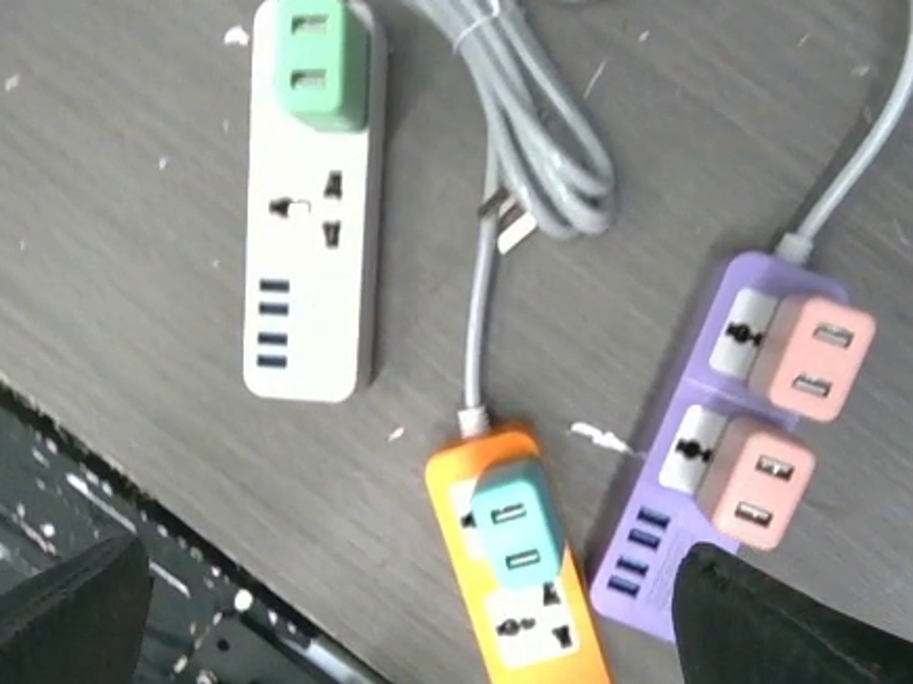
- If the camera pans steadily, which direction, right or left, keeps the white socket block at (x=311, y=166) in view the longest?
- Left.
- If only the right half of the picture were kept, would the white socket block at (x=311, y=166) be cropped out?
- Yes.
- If you rotated this photo by 180 degrees, would the green plug at (x=324, y=38) be the lower of the two, compared with the white socket block at (x=311, y=166)?
- Yes.
